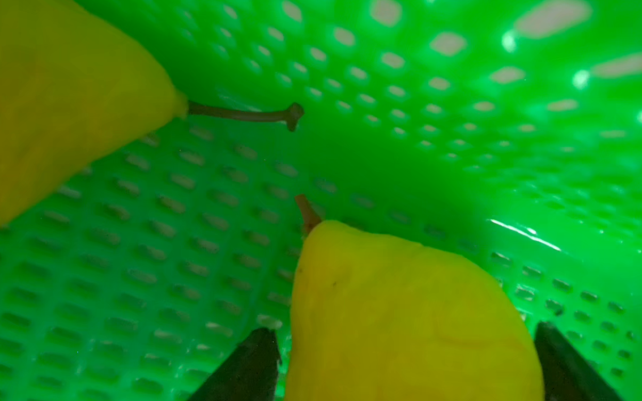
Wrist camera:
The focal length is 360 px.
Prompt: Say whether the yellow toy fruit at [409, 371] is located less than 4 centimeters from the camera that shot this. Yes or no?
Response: No.

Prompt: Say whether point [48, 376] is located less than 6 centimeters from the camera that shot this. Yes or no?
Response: No.

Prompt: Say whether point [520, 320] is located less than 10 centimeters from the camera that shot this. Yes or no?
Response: Yes.

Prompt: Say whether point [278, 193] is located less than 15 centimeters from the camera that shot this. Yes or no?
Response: Yes.

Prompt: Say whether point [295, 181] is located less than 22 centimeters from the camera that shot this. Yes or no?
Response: Yes.

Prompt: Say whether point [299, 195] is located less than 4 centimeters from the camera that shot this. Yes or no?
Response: No.

